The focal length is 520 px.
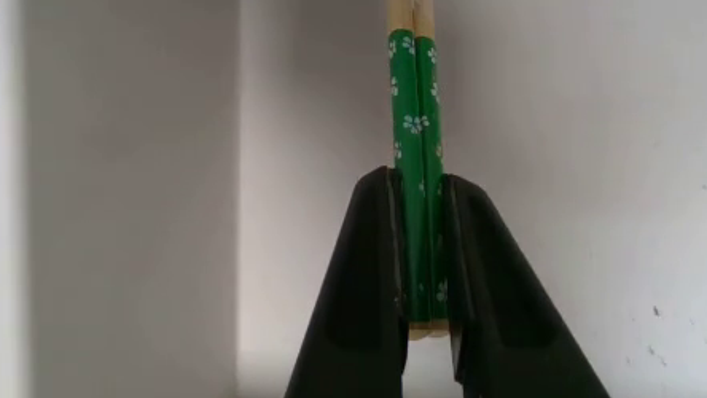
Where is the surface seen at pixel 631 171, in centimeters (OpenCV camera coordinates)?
(13.3, -1.3, 24.1)

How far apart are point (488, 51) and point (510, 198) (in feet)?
0.238

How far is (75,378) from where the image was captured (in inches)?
6.13

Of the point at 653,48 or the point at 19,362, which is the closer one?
the point at 19,362

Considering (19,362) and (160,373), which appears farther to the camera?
(160,373)

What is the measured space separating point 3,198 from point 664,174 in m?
0.257

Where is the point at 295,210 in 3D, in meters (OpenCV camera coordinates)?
(-0.029, 0.006, 0.268)

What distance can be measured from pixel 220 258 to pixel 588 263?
0.176 metres

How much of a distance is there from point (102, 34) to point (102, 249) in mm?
66

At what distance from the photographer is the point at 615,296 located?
0.245 metres

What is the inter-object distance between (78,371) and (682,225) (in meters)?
0.253

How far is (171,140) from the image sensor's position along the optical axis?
0.203 metres

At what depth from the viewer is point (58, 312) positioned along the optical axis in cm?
14.8

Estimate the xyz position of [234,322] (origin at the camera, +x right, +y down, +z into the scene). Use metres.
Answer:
(-0.060, 0.063, 0.267)

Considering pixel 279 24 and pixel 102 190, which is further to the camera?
pixel 279 24

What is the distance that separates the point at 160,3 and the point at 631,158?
214mm

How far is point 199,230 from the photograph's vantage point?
0.227m

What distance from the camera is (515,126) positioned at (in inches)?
9.91

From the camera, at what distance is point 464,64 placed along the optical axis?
0.255 metres

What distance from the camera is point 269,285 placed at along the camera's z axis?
0.884ft

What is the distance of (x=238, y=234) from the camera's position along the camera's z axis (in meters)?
0.266
